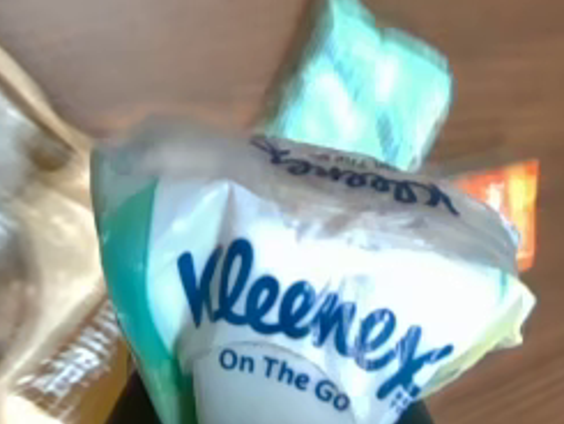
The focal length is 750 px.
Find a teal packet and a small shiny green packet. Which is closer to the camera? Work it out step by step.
Teal packet: at (316, 289), depth ≈ 7.0 cm
Small shiny green packet: at (362, 97), depth ≈ 33.1 cm
Comparison: 7.0 < 33.1
Answer: teal packet
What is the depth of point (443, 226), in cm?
7.6
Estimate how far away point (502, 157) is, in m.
0.395
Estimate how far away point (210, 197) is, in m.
0.074
